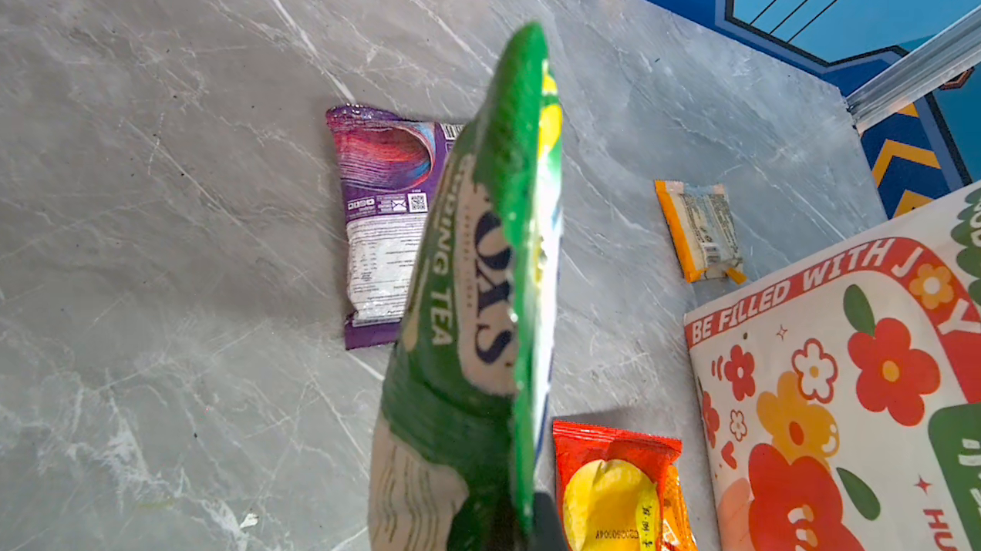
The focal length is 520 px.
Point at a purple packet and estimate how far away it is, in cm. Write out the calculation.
Location: (392, 152)
Edge pixels: (349, 348), (395, 114)
Apparent size = √((395 - 349)² + (348 - 114)²) = 238 px
Physical size ≈ 15.1 cm
Distance = focal length · physical size / apparent size = 520 · 15.1 / 238 = 33.0 cm
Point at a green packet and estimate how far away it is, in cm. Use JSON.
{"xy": [469, 261], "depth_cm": 8.7}
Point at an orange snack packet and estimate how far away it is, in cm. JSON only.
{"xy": [623, 512], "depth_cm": 31.6}
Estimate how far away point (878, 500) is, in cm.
26.5
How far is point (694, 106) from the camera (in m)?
0.59
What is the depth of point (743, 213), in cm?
55.1
